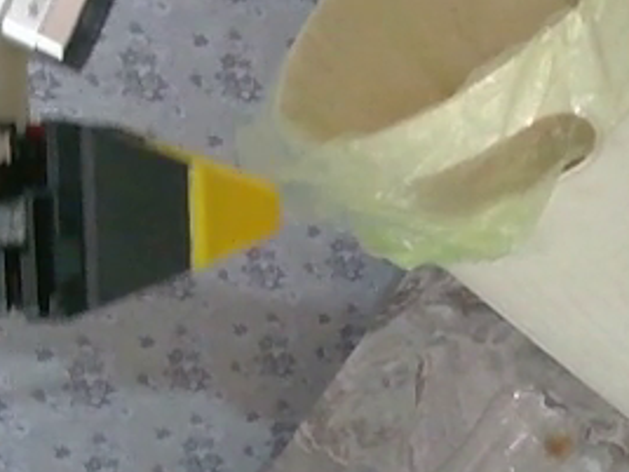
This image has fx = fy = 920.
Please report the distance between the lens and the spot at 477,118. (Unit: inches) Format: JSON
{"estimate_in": 13.1}
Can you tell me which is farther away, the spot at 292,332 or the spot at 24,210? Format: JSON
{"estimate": "spot at 292,332"}
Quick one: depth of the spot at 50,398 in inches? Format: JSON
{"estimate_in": 31.3}
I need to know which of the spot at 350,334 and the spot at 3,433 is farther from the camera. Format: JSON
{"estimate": "spot at 350,334"}
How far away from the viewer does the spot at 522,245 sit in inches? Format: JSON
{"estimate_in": 15.1}
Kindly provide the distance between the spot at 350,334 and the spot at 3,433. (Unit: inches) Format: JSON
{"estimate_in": 13.0}
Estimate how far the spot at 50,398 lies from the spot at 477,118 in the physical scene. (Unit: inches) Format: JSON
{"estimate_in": 22.4}
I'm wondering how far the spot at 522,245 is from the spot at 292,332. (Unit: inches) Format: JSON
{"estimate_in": 20.6}
